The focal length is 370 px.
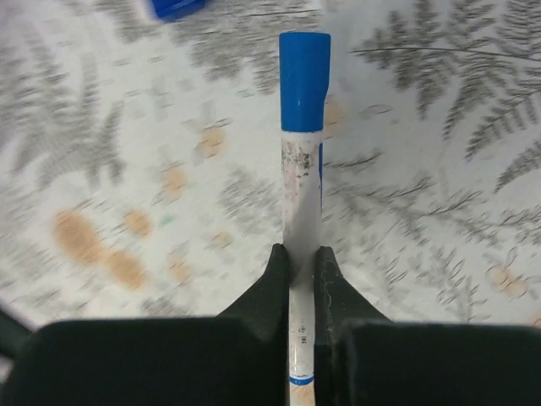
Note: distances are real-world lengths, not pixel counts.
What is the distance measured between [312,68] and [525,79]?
8.2cm

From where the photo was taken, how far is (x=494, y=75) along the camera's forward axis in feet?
0.43

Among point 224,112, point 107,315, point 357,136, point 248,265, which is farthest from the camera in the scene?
point 107,315

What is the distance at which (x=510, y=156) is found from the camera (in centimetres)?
13.7

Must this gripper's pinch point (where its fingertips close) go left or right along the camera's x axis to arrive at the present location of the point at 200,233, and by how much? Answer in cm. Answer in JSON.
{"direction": "left", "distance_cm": 5.4}

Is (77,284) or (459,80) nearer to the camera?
(459,80)

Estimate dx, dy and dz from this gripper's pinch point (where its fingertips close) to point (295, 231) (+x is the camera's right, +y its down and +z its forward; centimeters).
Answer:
(-0.5, -1.0, -1.5)

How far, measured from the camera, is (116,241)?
242 millimetres

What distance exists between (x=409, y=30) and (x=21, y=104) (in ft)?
0.73

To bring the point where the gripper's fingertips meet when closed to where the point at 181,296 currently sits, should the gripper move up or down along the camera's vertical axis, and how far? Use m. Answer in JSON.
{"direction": "down", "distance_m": 0.039}

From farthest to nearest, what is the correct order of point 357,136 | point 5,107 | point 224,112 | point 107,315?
point 107,315
point 5,107
point 224,112
point 357,136

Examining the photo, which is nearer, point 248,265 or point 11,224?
point 248,265

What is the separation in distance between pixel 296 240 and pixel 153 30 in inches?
4.93

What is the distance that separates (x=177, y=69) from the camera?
0.18 m

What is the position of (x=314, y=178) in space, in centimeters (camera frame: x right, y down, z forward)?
(1.6, -0.9, 12.9)

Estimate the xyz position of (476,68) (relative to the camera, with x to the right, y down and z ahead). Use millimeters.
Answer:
(79, -51, 132)

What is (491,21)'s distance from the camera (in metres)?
0.12

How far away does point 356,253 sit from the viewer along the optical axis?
0.585ft

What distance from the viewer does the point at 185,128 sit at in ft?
0.63

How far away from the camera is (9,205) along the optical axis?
27.2cm

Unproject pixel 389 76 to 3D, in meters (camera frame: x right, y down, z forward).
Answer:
(0.049, -0.052, 0.146)

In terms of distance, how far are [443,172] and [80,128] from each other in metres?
0.20

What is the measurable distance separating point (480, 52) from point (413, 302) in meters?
0.12

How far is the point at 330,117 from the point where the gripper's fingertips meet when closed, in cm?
6.0

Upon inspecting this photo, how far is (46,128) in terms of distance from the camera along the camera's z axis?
23.1cm

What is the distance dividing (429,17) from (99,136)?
181 mm

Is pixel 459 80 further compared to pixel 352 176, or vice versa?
pixel 352 176
